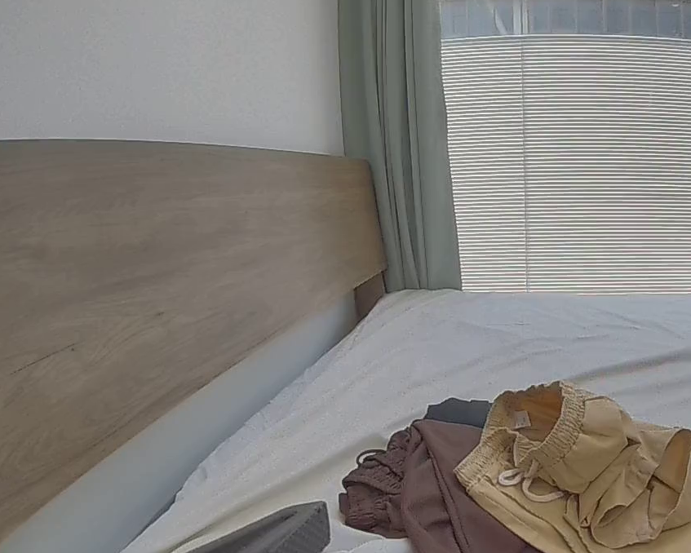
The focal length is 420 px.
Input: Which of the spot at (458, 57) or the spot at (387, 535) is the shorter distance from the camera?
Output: spot at (387, 535)
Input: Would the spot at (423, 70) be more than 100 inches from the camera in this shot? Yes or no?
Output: No
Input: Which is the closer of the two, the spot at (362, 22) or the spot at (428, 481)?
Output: spot at (428, 481)
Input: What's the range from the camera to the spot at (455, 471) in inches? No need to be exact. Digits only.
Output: 17
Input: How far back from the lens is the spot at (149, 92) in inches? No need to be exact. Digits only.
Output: 28
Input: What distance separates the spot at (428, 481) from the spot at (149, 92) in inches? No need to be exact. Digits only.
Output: 29
